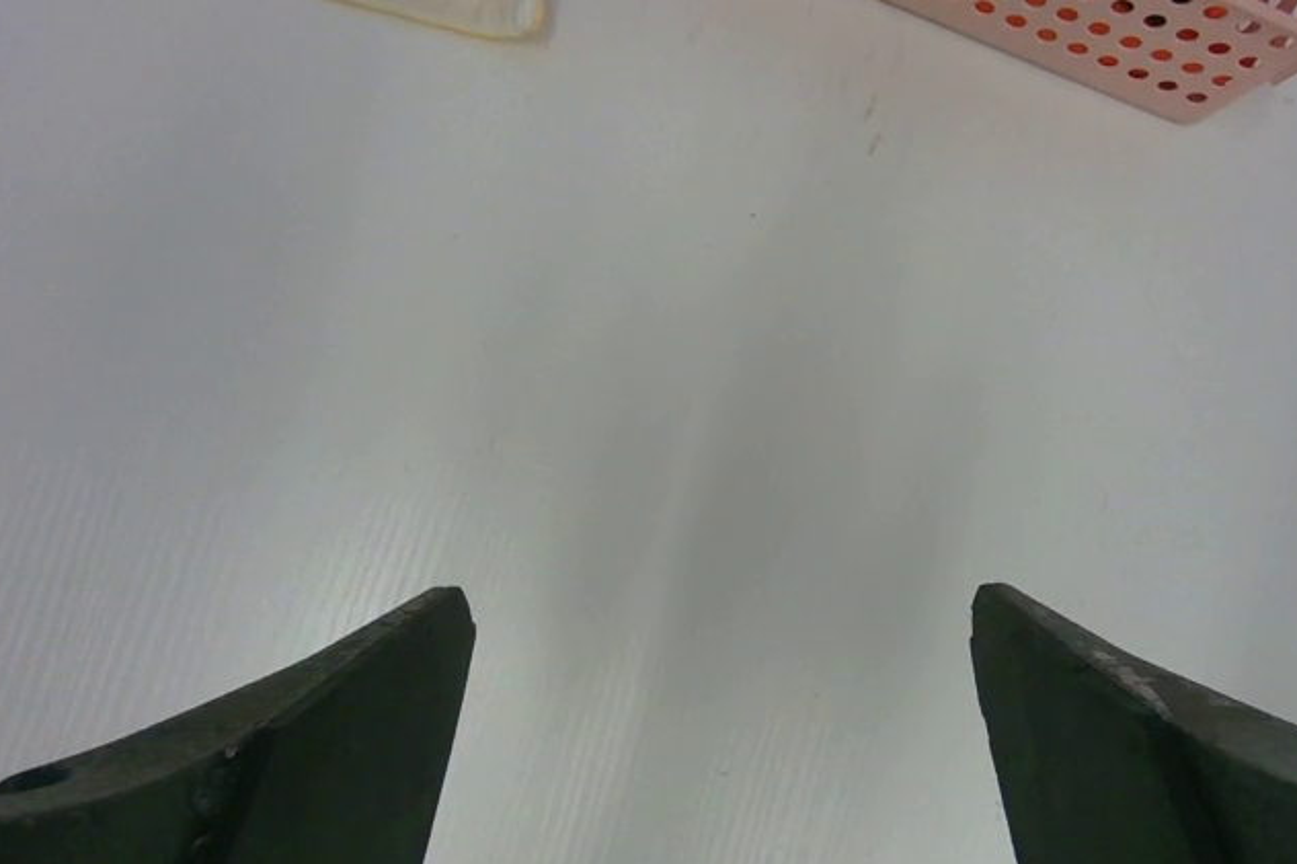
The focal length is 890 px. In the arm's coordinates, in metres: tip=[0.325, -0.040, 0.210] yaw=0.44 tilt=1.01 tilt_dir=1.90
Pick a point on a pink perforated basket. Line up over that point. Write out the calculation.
Pink perforated basket: pixel (1166, 52)
Where the gripper would land: (635, 604)
Gap right in the image ~ 0.214 m
Gap up in the image ~ 0.224 m
Image right, in the arm's axes = (cos(yaw), sin(yaw)) = (cos(0.44), sin(0.44)) = (0.905, 0.426)
Image up, in the arm's axes = (-sin(yaw), cos(yaw)) = (-0.426, 0.905)
Move = gap right * image right + gap up * image up = 0.214 * (0.905, 0.426) + 0.224 * (-0.426, 0.905) = (0.098, 0.294) m
Goal = tip + move = (0.325, -0.040) + (0.098, 0.294) = (0.423, 0.254) m
Distance to move = sqrt(0.098**2 + 0.294**2) = 0.310 m
Lined up before the move (within 0.02 m)? 0.310 >= 0.02, so no
